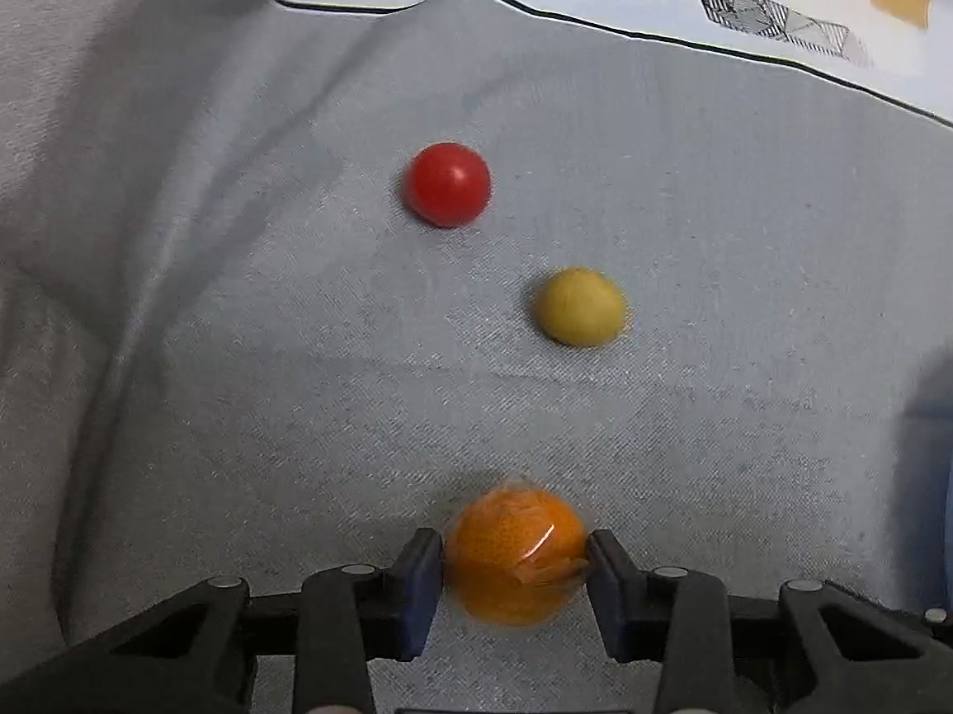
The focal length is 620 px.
With one ping from a sonar on the camera, would it pick up the echo off the red tomato located at (447, 182) before the one off the orange mandarin located at (516, 555)?
Answer:
no
Which way should the grey cloth located at (742, 274) be pushed to move it toward the nearest side edge of the photo, left or right?
Answer:
right
